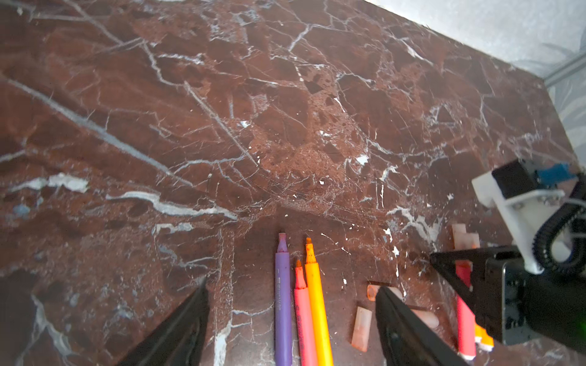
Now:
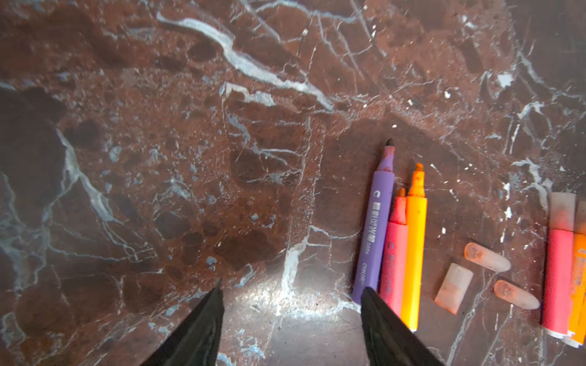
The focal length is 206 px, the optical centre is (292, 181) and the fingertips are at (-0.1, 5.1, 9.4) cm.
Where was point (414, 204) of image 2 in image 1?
[309, 270]
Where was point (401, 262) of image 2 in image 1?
[308, 320]
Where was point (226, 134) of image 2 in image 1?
[159, 259]
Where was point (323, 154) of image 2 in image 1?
[235, 252]
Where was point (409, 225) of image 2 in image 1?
[308, 288]
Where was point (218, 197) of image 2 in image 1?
[155, 309]
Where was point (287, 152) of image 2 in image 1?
[206, 259]
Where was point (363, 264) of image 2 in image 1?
[277, 331]
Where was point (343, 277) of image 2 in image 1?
[267, 346]
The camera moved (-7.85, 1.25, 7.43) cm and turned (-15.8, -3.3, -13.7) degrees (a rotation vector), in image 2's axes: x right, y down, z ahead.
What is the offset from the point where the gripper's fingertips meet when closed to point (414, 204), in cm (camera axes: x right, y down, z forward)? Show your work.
Match in image 1: (309, 270)
Lens distortion: small
Corrected for the turn = (309, 270) rotated by (15.8, 3.3, 13.7) degrees = (306, 212)
Parallax in x = 306 - 414 = -108 px
Pixels from centre = 306 - 292 = 14 px
Depth = (focal length × move right - pixels from centre × move ahead) / parallax = (206 × (-7.85) - 14 × 7.43) / (-108) = (-1617.1 - 104.02) / (-108) = -1721.12 / (-108) = 15.9 cm
Right of the camera ≈ 9.5 cm
Down from the camera ≈ 1.6 cm
Offset = (right, down, depth) - fingertips = (9.5, 1.6, 15.9) - (-0.1, 5.1, 9.4) = (9.6, -3.5, 6.5) cm
Between the fingers? no
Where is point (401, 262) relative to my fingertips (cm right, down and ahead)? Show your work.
Match in image 1: (308, 320)
Lens distortion: small
Corrected for the turn = (308, 320) rotated by (15.8, 3.3, 13.7) degrees = (294, 250)
Parallax in x = 294 - 401 = -107 px
Pixels from centre = 294 - 292 = 2 px
Depth = (focal length × move right - pixels from centre × move ahead) / parallax = (206 × (-7.85) - 2 × 7.43) / (-107) = (-1617.1 - 14.86) / (-107) = -1631.96 / (-107) = 15.3 cm
Right of the camera ≈ 8.2 cm
Down from the camera ≈ 5.6 cm
Offset = (right, down, depth) - fingertips = (8.2, 5.6, 15.3) - (-0.1, 5.1, 9.4) = (8.3, 0.5, 5.9) cm
Between the fingers? no
